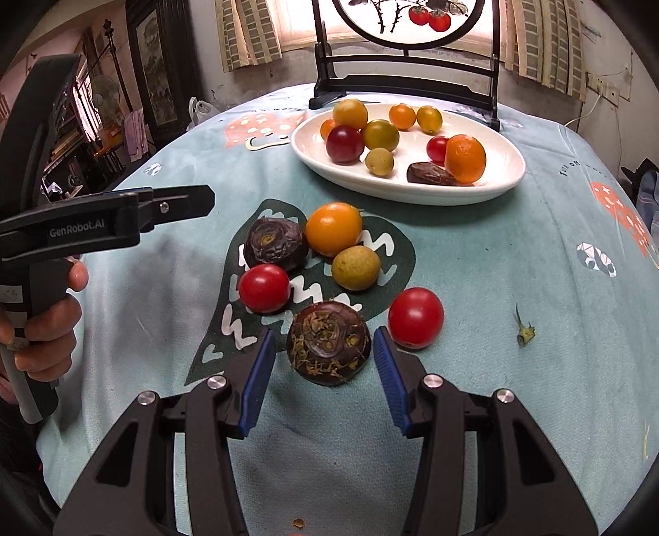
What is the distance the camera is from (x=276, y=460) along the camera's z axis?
0.093 m

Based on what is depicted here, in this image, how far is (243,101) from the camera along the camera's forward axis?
46.46 inches

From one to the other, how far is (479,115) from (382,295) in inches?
18.98

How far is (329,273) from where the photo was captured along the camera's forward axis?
0.164 metres

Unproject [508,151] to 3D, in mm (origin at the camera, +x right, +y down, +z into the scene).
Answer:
(204, -132, 207)

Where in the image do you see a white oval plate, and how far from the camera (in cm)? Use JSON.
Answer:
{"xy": [507, 165], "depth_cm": 20.1}

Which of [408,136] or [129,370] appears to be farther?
[408,136]

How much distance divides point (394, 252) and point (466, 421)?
11.8 centimetres

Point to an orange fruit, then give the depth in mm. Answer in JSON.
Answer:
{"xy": [334, 229], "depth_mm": 153}

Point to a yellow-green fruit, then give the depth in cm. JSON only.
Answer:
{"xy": [355, 267], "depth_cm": 13.9}

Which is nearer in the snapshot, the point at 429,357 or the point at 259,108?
the point at 429,357

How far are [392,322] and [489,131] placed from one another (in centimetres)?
29.1

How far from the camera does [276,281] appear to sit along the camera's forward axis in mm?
139

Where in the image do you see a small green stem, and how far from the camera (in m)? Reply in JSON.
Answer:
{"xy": [524, 328], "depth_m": 0.112}

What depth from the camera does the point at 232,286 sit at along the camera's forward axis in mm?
166

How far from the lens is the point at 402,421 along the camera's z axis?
6.7 cm

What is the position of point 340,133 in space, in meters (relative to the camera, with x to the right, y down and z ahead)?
(0.013, -0.129, 0.218)

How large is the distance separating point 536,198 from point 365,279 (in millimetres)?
206

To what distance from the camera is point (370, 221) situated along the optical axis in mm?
187

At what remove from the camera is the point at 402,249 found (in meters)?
0.165

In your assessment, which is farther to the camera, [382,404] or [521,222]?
[521,222]
